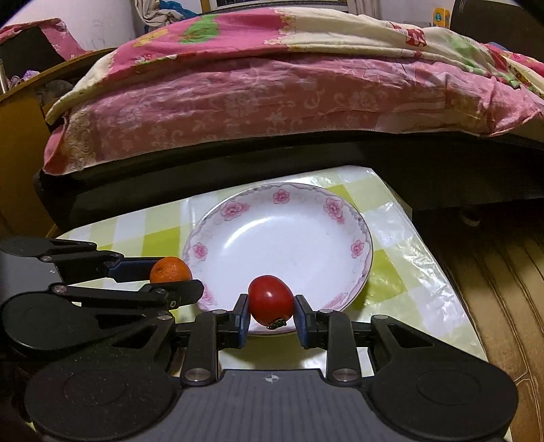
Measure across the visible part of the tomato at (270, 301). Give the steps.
Actual size ~ 3.4 cm
Opposite edges: (270, 275), (272, 329)
Size in pixels = sqrt((272 - 270)**2 + (329 - 275)**2) = 54 px
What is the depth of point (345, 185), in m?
0.320
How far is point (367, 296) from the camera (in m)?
0.220
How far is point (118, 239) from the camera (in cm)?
31.5
